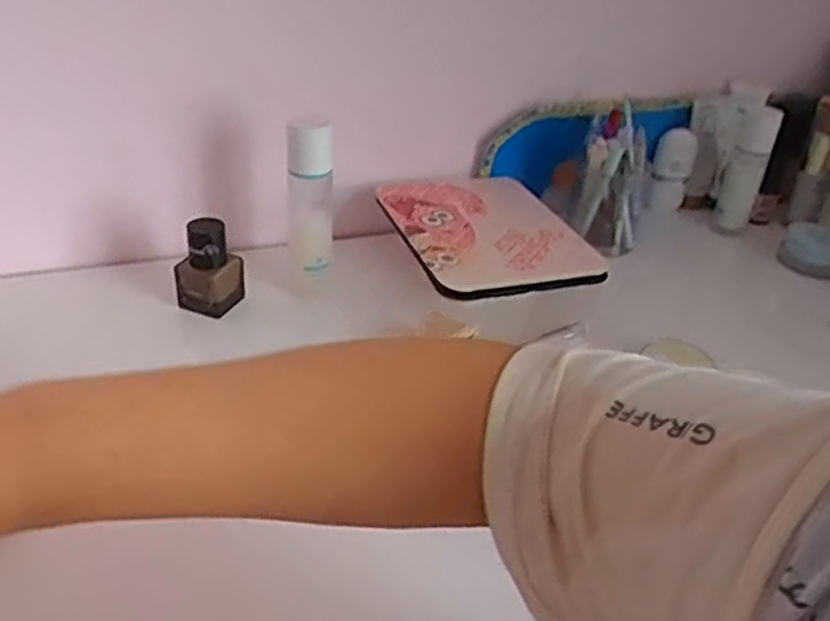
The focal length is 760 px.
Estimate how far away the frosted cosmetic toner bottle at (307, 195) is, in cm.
69.8
